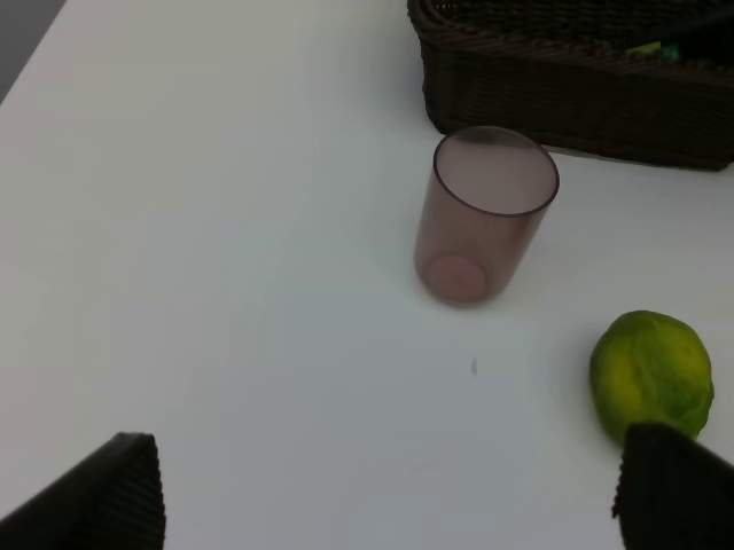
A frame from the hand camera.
The dark brown basket seen at (531, 68) vs the green fruit seen at (650, 363), which is nearer the lens?
the green fruit

I'd like to know the width of the mauve cup seen at (493, 186).
64 mm

Before I go further, how long is the mauve cup seen at (493, 186)?
108 mm

How far off is the green fruit seen at (650, 363) from the mauve cup seen at (493, 186)?
130 mm

